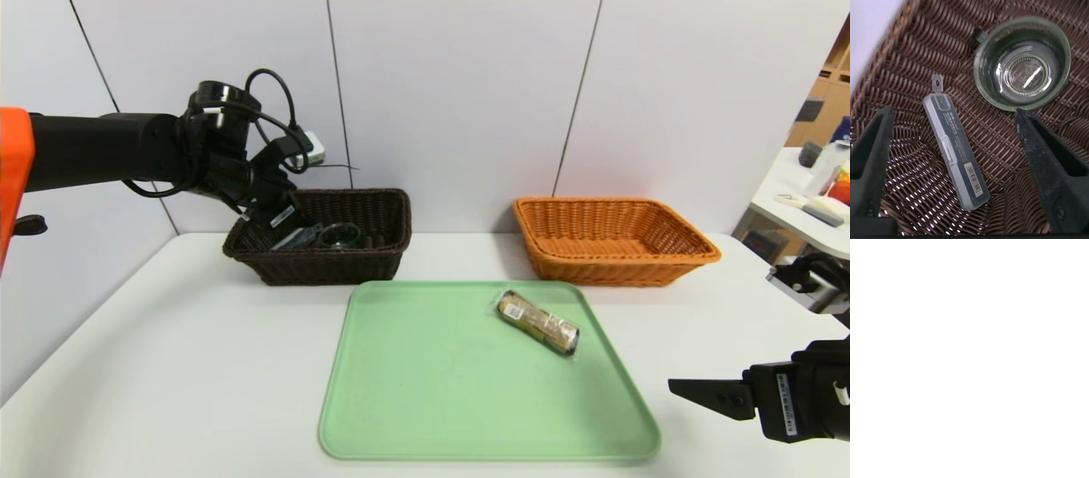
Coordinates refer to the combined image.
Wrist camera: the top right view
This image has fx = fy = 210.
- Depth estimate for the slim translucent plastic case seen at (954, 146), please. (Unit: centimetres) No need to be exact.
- approx. 22 cm
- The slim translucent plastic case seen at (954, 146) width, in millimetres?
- approx. 31 mm
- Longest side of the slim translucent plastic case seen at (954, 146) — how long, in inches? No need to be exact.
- approx. 5 in
